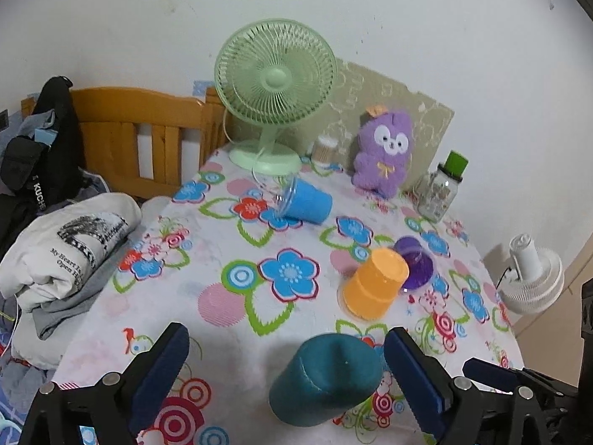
Which sits closer to the camera, the blue cup at column 334, row 371 or the orange cup at column 376, row 282, in this frame?
I'd say the blue cup.
How long is the orange cup at column 376, row 282 physically (inches)?
That's around 3.7 inches.
How far does the camera sit from the purple plush (inches)?
21.1 inches, roughly.
